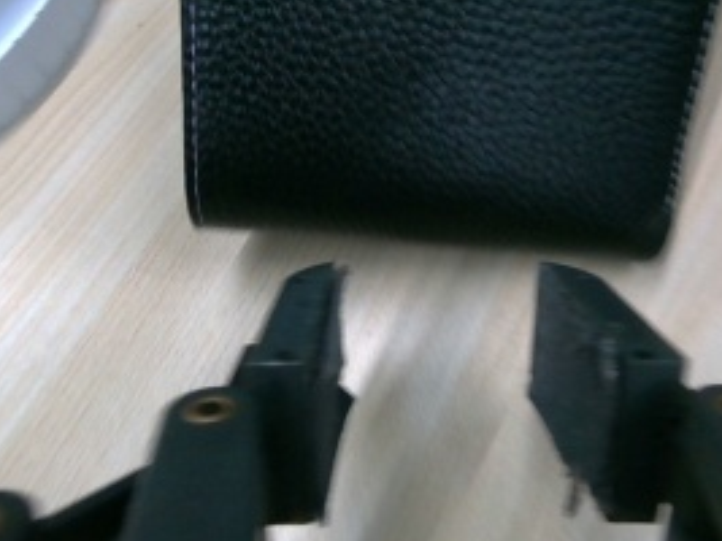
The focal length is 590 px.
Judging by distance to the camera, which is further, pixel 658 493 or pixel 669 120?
pixel 669 120

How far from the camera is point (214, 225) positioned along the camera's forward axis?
0.435ft

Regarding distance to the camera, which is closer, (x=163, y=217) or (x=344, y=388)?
(x=344, y=388)

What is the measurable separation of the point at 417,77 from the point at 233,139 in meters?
0.040

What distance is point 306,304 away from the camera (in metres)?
0.088

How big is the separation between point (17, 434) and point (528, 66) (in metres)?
0.133

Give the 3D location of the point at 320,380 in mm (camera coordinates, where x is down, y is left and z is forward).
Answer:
(15, 5, 78)

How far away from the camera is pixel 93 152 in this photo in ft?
0.513

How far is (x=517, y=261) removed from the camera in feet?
0.434

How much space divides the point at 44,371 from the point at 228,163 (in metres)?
0.063

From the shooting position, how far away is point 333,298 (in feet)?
0.302

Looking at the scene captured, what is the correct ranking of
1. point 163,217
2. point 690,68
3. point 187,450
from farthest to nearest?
point 163,217, point 690,68, point 187,450

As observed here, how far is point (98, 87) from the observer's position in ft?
0.541

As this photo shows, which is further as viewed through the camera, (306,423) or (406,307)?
(406,307)

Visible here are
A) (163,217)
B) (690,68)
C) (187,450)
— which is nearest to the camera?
(187,450)

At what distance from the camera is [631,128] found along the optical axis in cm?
11.9

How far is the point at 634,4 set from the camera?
11.4 cm

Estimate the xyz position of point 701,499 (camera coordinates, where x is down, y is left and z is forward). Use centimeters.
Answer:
(2.5, -3.7, 6.2)

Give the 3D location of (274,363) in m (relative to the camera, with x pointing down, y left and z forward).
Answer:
(0.012, 0.011, 0.073)

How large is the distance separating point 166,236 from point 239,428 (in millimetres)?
88

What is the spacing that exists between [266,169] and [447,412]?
0.207 ft

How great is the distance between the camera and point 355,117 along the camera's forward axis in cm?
12.1

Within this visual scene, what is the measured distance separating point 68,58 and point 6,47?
0.056ft
